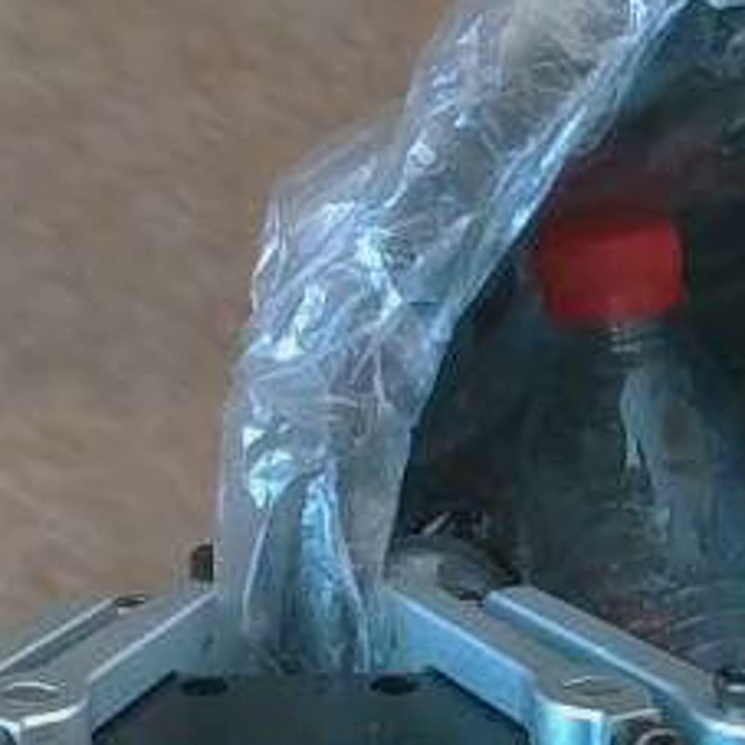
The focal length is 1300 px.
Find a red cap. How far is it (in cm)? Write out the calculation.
Location: (608, 267)
Edges: (601, 210), (616, 324)
Size in the image = √((616 - 601)² + (324 - 210)²) = 115 px
Physical size ≈ 1.9 cm
Depth = focal length × physical size / size in the image = 1300 × 1.9 / 115 = 21.5 cm
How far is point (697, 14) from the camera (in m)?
0.166
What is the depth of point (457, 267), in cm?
15.8
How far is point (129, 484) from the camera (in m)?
0.457
